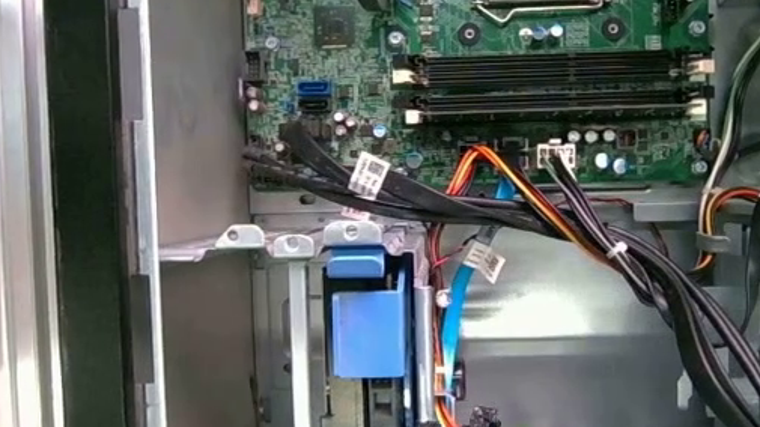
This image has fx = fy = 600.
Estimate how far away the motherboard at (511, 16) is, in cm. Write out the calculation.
Real span ≈ 24.3 cm
Opposite edges: (246, 16), (709, 16)
Span in pixels = 709 - 246 = 463 px
Depth = focal length · real span / span in pixels = 600 · 24.3 / 463 = 31.5 cm
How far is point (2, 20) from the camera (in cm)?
34.4
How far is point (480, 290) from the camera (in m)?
0.336
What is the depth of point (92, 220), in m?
0.165
